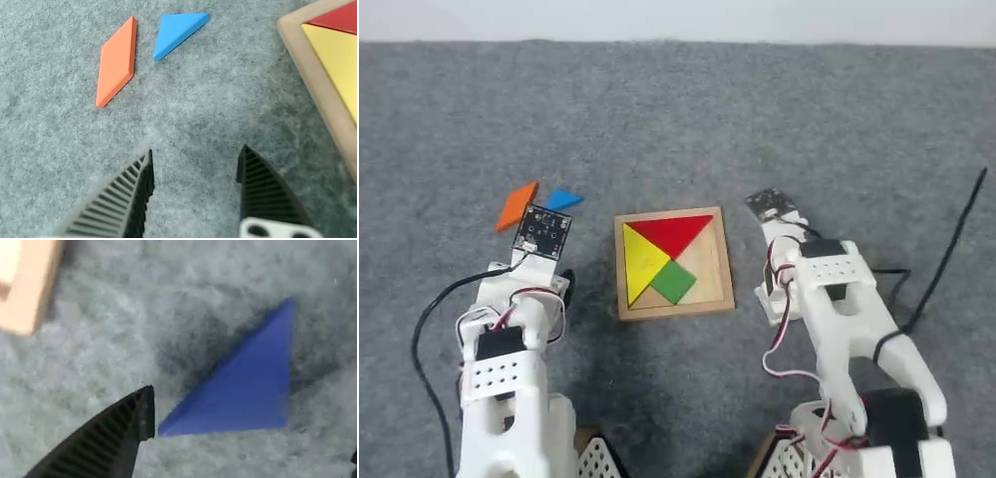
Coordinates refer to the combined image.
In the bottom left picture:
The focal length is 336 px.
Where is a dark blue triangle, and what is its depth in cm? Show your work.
Location: (245, 382)
Edge pixels: (221, 363), (284, 426)
Size in pixels = √((284 - 221)² + (426 - 363)²) = 89 px
Real size ≈ 3.4 cm
Depth = focal length · real size / size in pixels = 336 · 3.4 / 89 = 12.8 cm
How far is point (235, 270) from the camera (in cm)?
11.4
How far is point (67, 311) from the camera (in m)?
0.120
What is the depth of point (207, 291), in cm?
11.7
